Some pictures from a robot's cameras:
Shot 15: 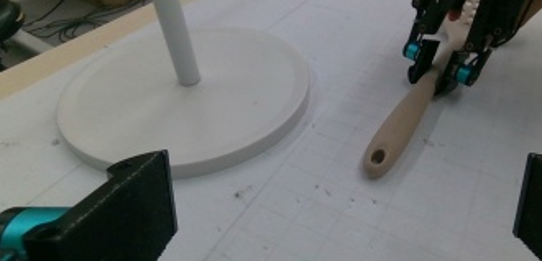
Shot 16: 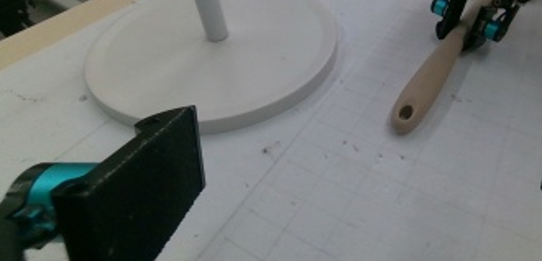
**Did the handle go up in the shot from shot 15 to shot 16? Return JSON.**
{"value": "yes"}

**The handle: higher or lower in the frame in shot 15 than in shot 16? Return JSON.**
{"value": "lower"}

